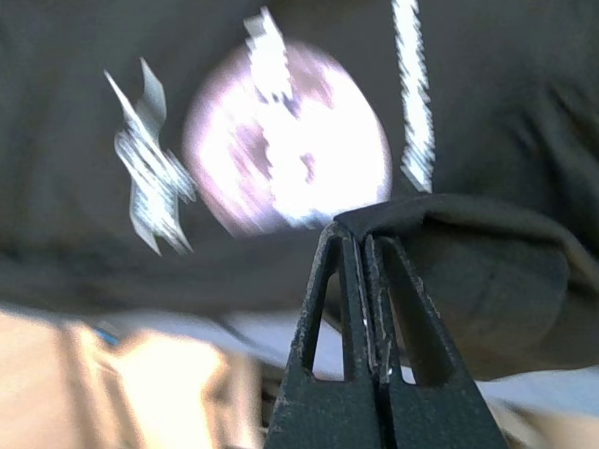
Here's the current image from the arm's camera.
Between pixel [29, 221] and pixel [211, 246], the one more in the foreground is pixel [211, 246].
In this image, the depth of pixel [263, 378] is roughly 79.1 cm.
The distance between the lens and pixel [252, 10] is 27.4 cm.
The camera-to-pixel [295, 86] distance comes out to 27.3 cm.
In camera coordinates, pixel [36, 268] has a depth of 43.2 cm.
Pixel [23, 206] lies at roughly 41.8 cm from the camera.
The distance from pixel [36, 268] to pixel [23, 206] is 5.6 cm.
